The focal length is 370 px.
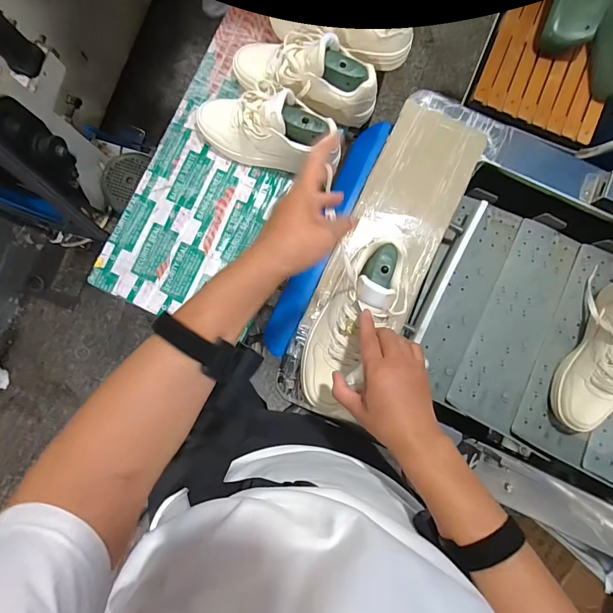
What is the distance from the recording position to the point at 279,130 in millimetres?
606

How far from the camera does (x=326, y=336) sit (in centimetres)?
54.5

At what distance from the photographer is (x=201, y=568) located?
301 mm

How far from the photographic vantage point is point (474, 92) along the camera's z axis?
790mm

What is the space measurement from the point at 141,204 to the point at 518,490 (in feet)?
2.944

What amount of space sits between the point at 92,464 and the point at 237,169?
59.1cm

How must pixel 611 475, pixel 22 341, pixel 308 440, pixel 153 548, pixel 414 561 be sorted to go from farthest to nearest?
pixel 22 341 → pixel 611 475 → pixel 308 440 → pixel 153 548 → pixel 414 561

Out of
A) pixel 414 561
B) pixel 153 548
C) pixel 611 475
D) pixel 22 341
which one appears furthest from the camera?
pixel 22 341

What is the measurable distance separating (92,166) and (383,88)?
45.15 inches

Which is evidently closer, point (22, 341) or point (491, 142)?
point (491, 142)

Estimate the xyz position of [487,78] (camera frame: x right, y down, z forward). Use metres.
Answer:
(0.387, -0.489, 0.790)

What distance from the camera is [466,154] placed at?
64.3 centimetres

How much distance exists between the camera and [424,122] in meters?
0.647

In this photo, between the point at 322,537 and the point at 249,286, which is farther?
the point at 249,286

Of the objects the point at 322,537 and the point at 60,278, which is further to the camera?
the point at 60,278

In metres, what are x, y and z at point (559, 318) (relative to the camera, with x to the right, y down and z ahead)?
(0.464, 0.023, 0.677)

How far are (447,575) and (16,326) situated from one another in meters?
1.645

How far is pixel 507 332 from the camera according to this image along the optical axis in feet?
2.215

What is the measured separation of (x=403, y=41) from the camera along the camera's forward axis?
0.642 metres

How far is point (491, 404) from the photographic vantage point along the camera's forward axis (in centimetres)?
65.7

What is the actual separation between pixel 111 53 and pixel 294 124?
1.080 meters

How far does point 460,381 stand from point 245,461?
1.337ft

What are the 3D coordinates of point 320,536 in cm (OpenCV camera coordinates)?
(1.1, 18.6, 29.8)
